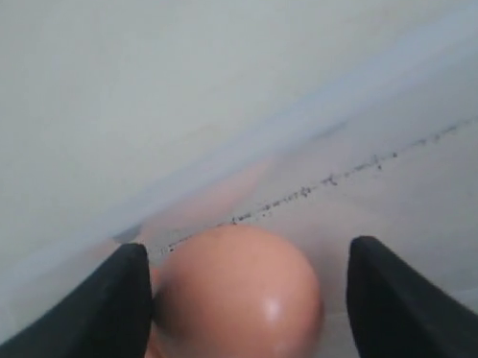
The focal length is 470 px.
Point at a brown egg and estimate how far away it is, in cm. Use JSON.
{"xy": [238, 315], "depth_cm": 10.6}
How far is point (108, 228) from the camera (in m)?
0.224
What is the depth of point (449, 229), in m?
0.124
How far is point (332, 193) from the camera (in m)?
0.145
